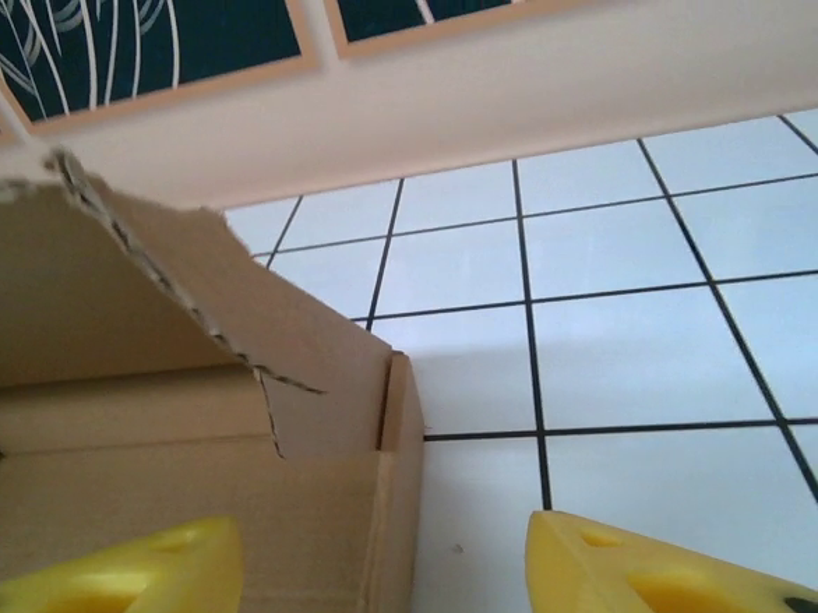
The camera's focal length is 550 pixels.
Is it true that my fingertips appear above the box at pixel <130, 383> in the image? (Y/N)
N
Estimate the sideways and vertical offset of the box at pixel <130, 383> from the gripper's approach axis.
left 5.1 in, down 3.0 in
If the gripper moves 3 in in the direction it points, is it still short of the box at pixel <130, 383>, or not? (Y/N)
Y
